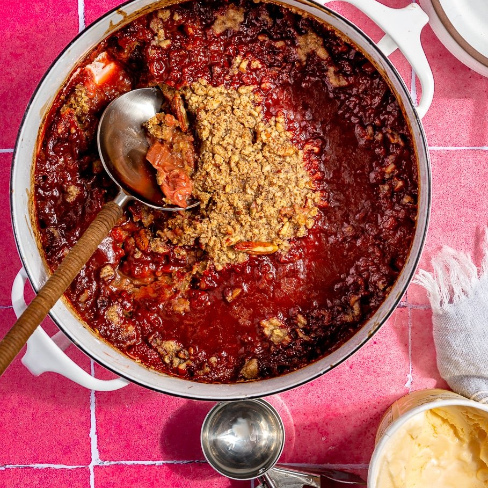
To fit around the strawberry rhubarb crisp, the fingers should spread 0.263 m.
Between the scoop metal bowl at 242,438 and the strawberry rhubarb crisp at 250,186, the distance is 0.183 m.
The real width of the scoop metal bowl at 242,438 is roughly 0.057 m.
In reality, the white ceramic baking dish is 0.272 m wide.
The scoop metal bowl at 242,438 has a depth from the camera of 0.628 m.
